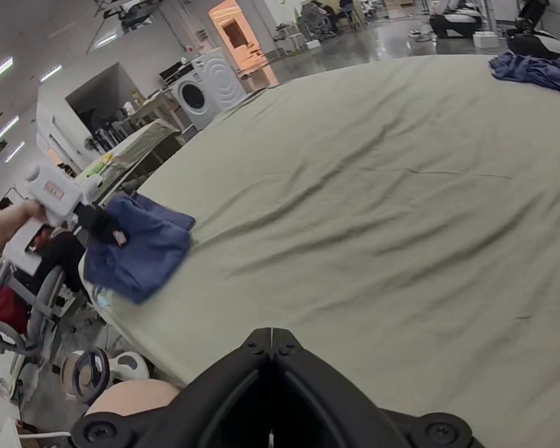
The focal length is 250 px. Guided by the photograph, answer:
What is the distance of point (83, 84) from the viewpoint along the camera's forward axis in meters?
4.483

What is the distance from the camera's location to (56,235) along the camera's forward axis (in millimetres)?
1021

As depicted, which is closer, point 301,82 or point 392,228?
point 392,228

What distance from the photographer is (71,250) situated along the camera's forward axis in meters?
1.062

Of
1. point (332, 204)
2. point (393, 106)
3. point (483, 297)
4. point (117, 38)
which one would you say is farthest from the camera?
point (117, 38)

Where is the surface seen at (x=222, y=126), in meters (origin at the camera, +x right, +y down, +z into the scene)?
(-0.238, -0.408, 0.963)

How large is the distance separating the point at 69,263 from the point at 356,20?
7.693 meters

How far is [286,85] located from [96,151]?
629.0 cm

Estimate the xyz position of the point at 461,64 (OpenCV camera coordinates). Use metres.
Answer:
(0.595, -0.520, 0.555)

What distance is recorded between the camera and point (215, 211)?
0.479 metres

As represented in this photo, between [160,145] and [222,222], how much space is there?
5.367 ft

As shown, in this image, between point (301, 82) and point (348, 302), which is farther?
point (301, 82)

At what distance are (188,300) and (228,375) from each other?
0.296m

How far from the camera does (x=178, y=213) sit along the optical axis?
1.544ft

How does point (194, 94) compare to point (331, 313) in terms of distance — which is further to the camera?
point (194, 94)

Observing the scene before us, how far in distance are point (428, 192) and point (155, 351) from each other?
43.7 centimetres

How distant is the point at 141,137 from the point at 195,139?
2.639 feet

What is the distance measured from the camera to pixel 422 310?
203 mm

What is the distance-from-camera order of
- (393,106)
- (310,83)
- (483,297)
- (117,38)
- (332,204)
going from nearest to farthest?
1. (483,297)
2. (332,204)
3. (393,106)
4. (310,83)
5. (117,38)

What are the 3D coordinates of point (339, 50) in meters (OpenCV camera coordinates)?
(1.111, -3.161, 3.749)

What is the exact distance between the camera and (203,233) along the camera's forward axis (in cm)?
44.2

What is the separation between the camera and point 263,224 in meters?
0.387

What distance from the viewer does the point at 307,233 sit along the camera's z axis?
1.101ft
